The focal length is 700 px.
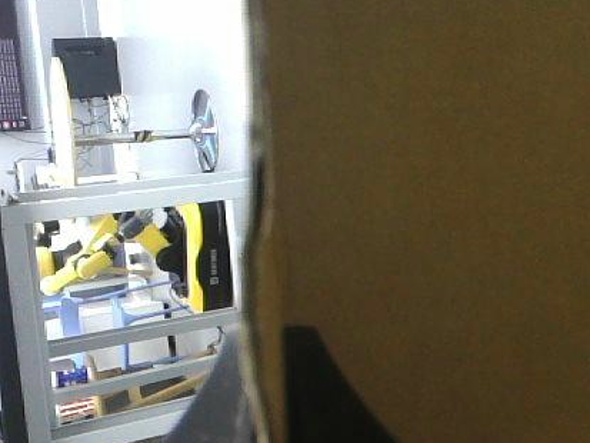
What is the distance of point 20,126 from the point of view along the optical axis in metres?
5.242

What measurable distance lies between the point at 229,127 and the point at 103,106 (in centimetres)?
242.4

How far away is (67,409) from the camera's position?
9.463 ft

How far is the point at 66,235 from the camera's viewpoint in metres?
3.651

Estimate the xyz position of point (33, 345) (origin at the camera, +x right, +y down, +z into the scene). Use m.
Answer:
(-0.618, 0.292, 1.667)

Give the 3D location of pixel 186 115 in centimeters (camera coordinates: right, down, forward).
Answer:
(-60.5, -59.5, 389.6)

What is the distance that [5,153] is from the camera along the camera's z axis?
516.9cm

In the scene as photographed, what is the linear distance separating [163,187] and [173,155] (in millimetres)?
2319

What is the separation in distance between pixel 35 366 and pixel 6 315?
0.151 m

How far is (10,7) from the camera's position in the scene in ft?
16.792

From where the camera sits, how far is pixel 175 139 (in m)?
3.965

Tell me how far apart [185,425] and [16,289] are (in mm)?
1673

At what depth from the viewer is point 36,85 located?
525.1 centimetres

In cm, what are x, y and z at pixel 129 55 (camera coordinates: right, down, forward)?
(-117.4, -118.2, 493.3)

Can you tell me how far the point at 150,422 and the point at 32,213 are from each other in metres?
0.605

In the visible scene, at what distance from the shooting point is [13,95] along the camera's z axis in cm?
520.1

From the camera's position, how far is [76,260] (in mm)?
3523
